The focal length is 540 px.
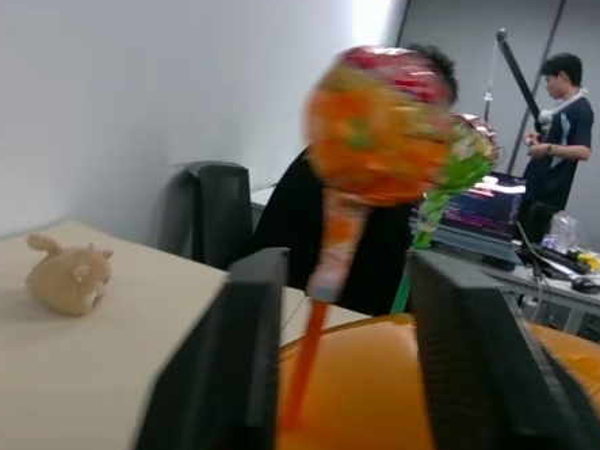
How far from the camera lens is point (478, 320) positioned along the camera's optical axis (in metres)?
0.070

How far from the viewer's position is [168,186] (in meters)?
0.992

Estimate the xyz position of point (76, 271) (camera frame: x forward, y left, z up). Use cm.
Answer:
(52.4, 21.9, -4.6)

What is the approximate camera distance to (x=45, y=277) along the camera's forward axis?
1.689 feet

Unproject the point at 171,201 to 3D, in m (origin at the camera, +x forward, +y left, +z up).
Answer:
(1.019, 0.244, 0.045)

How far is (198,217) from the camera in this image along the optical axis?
1.089 m

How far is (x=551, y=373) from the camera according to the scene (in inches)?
2.49

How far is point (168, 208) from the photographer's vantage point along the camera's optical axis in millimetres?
1015

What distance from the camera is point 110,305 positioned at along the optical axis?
1.775 ft

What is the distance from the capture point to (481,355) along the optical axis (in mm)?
65

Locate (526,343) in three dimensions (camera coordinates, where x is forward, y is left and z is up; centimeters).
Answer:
(6.6, -2.8, -1.5)

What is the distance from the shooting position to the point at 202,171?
41.87 inches
